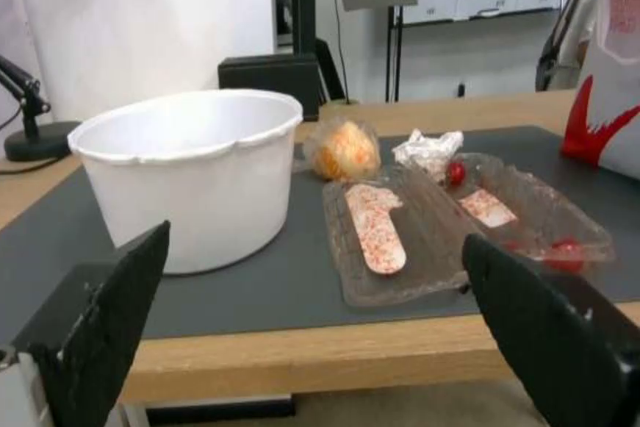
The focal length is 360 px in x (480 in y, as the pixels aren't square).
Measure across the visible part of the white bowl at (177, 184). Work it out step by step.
Real size ≈ 17.5 cm
Edges: (98, 203), (291, 158)
Size in the image = √((291 - 98)² + (203 - 158)²) = 198 px
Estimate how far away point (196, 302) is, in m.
0.296
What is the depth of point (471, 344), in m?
0.244
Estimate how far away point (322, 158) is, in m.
0.457
